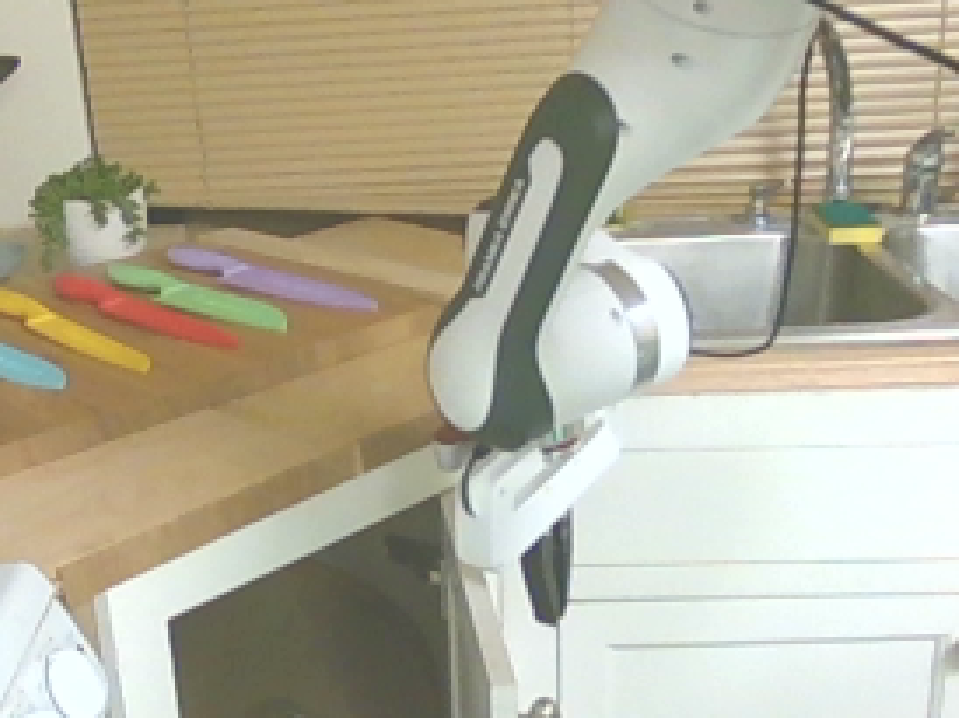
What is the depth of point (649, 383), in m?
0.90
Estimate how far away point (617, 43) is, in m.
0.73
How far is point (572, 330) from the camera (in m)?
0.86
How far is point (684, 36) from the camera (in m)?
0.71
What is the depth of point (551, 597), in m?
1.08
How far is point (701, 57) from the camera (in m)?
0.71
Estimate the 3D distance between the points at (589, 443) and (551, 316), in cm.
27.8
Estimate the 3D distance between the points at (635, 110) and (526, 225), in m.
0.09
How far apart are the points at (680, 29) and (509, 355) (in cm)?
21.4
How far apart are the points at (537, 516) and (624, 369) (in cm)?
18.6
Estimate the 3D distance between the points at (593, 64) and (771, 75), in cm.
9.3
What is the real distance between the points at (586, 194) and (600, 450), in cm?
37.3
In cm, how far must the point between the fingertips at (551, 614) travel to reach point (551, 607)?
2.0
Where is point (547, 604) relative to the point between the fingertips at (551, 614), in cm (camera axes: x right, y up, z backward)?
-0.6, 1.1, 1.8
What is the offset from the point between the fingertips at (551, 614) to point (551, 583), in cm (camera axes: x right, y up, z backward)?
-0.5, 2.9, 3.1
